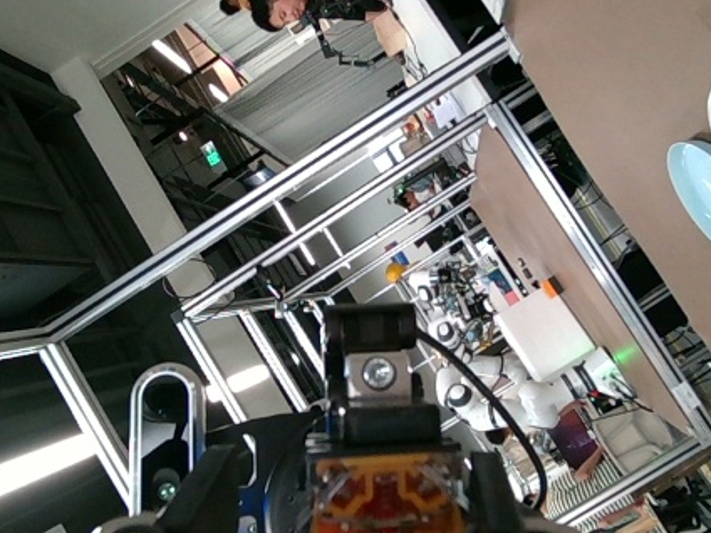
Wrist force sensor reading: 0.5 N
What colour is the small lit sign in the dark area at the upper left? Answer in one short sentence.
The sign is green.
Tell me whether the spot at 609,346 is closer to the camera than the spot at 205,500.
Nope
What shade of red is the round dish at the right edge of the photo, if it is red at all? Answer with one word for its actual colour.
Blue
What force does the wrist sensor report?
0.5 N
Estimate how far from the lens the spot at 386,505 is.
14.1 centimetres
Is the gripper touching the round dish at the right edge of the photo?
No, the gripper is not touching that dish.
